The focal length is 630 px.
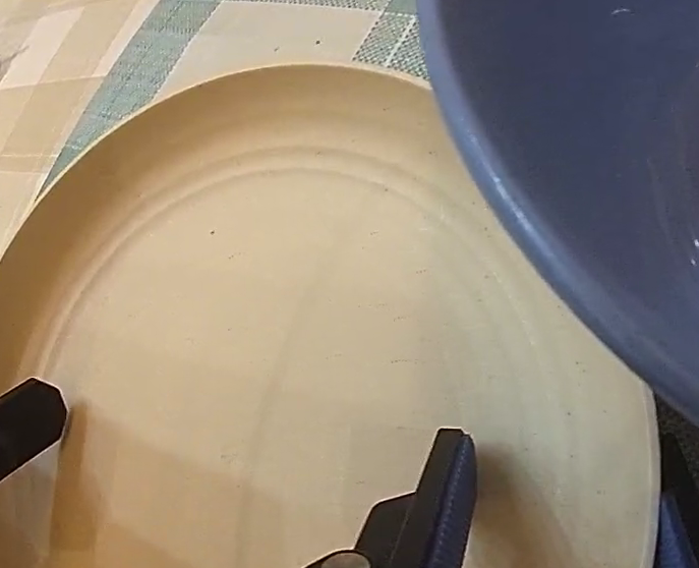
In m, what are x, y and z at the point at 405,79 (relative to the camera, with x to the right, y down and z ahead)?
(0.012, -0.050, 0.147)

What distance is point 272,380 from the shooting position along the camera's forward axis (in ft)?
0.505

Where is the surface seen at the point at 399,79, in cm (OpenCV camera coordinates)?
(1.0, -5.0, 14.8)

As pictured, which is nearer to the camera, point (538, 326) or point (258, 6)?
point (538, 326)

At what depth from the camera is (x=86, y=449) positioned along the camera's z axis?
0.168m

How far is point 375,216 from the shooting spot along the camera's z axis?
157 millimetres

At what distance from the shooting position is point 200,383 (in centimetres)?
16.2

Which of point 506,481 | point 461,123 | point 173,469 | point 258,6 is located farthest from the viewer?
point 258,6

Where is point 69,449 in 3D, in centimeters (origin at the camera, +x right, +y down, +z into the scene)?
(-8.7, 4.7, 17.0)

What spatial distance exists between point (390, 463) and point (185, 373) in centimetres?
6.4

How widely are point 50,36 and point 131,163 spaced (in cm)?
38.3

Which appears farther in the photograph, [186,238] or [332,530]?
[186,238]

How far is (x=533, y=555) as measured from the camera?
0.110 m

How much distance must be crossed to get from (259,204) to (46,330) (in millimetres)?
85

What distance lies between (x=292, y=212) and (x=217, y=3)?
0.111 m

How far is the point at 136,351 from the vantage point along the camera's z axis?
173 millimetres

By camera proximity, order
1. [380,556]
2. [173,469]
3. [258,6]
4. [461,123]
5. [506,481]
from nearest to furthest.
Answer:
[461,123]
[380,556]
[506,481]
[173,469]
[258,6]

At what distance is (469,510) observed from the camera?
109mm

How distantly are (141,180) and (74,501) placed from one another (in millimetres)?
95

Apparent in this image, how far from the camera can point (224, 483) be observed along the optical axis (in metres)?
0.149

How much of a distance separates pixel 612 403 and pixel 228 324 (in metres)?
0.100

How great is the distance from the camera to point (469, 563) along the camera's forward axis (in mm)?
118

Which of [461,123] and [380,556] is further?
[380,556]
